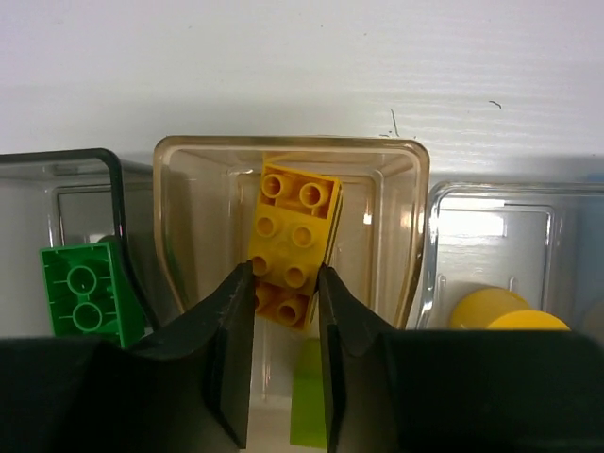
Prompt: Which one is more in the foreground, the surface at x=528, y=141 or the surface at x=30, y=310?
Response: surface at x=528, y=141

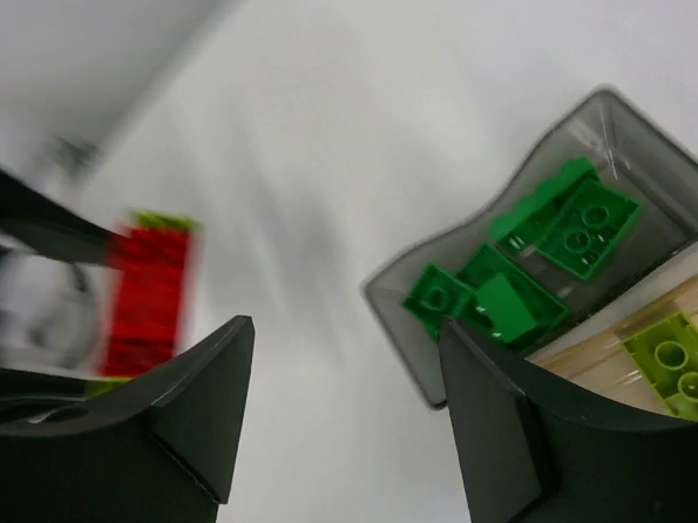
Prompt: Which one is more in the foreground, the surface at x=349, y=120 or the surface at x=479, y=483?
Response: surface at x=479, y=483

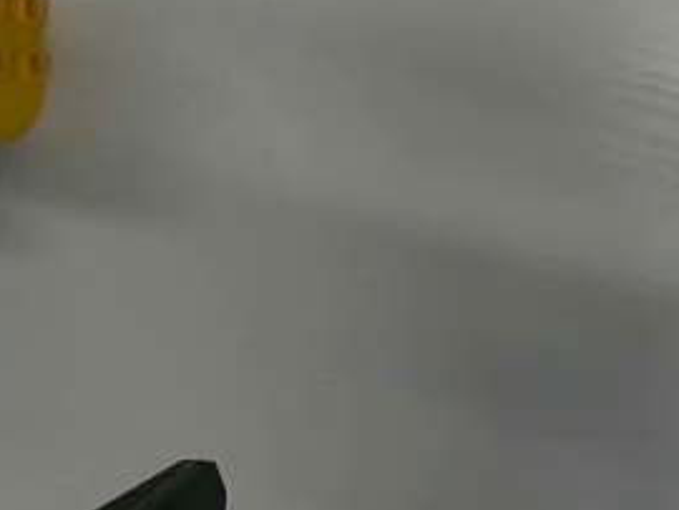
Prompt: Which one is more in the foreground, the surface at x=197, y=347 or the surface at x=617, y=393?
Response: surface at x=617, y=393

